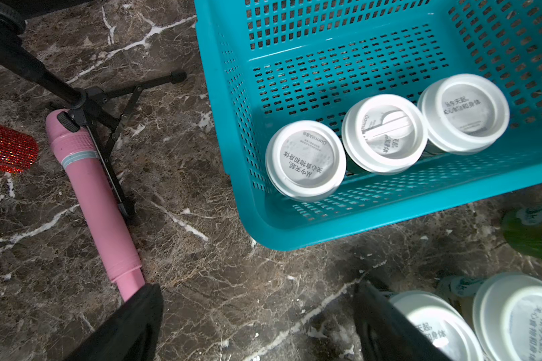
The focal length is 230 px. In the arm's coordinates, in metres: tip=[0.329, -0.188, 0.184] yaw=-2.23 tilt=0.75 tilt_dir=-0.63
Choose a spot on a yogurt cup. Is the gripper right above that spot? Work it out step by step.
Yogurt cup: at (306, 153)
Where the gripper would land: (262, 257)
Offset right in the picture ≈ 0.044 m
Offset up in the picture ≈ 0.091 m
Picture right, in the arm's axes = (cos(yaw), sin(yaw)) = (cos(-2.23), sin(-2.23)) = (-0.612, -0.790)
Picture up, in the arm's axes = (-sin(yaw), cos(yaw)) = (0.790, -0.612)
Move = offset right × picture right + offset up × picture up = 0.044 × (-0.612, -0.790) + 0.091 × (0.790, -0.612) = (0.045, -0.090) m
Goal = tip + move = (0.329, -0.188) + (0.045, -0.090) = (0.374, -0.278) m
Length of the move = √(0.045² + (-0.090)²) = 0.101 m
Lined up (within 0.02 m)? 0.101 ≥ 0.02, so no
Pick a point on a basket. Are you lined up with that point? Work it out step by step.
Basket: at (313, 41)
Where the gripper would land: (262, 257)
Offset right in the picture ≈ 0.075 m
Offset up in the picture ≈ 0.264 m
Picture right, in the arm's axes = (cos(yaw), sin(yaw)) = (cos(-2.23), sin(-2.23)) = (-0.612, -0.790)
Picture up, in the arm's axes = (-sin(yaw), cos(yaw)) = (0.790, -0.612)
Move = offset right × picture right + offset up × picture up = 0.075 × (-0.612, -0.790) + 0.264 × (0.790, -0.612) = (0.163, -0.221) m
Goal = tip + move = (0.329, -0.188) + (0.163, -0.221) = (0.492, -0.409) m
Length of the move = √(0.163² + (-0.221)²) = 0.275 m
Lined up (within 0.02 m)? 0.275 ≥ 0.02, so no
